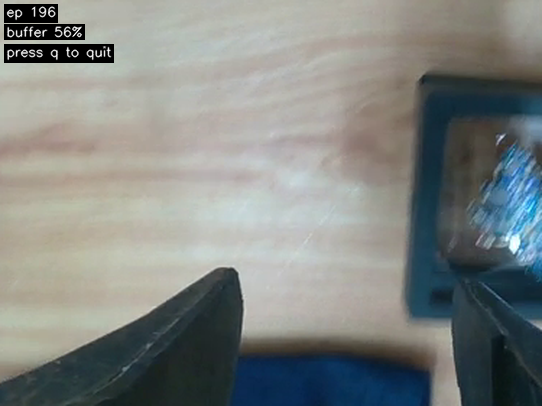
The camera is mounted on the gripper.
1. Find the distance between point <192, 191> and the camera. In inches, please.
8.6
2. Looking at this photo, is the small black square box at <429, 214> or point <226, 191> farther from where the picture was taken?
point <226, 191>
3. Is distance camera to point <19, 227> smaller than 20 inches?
Yep.
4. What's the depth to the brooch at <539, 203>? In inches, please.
6.7
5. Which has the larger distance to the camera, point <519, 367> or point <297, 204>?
point <297, 204>
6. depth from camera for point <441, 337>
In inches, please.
8.4
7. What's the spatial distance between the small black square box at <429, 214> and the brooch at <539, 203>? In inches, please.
1.3
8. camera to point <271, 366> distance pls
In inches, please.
9.2
